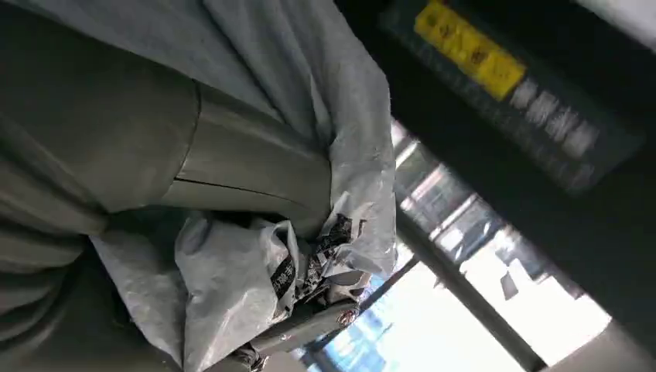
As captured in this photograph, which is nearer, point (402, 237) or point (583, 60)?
point (583, 60)

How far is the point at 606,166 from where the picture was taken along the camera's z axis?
22.7cm

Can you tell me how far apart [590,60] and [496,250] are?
2.409 m

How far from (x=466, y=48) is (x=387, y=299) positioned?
2.539 meters

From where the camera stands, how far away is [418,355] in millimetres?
2470

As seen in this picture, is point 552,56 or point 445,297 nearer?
point 552,56

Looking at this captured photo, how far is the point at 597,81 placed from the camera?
0.232m

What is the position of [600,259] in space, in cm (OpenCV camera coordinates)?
(18.4, 4.8, 22.4)

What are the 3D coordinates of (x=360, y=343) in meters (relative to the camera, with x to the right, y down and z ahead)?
(0.248, 1.219, 2.626)

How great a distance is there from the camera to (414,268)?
100.14 inches

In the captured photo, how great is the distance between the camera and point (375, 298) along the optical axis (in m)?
2.616

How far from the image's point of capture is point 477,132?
259mm

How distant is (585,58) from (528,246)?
0.139m

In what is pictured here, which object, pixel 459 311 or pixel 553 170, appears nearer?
pixel 553 170

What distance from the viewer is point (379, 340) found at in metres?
2.579

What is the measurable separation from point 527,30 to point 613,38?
0.054 meters

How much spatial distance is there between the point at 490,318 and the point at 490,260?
400mm

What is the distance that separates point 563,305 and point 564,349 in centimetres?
27.3

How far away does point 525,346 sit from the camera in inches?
87.87

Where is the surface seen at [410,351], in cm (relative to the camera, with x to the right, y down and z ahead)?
(60.6, 121.8, 249.5)

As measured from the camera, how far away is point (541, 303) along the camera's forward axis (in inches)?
87.71
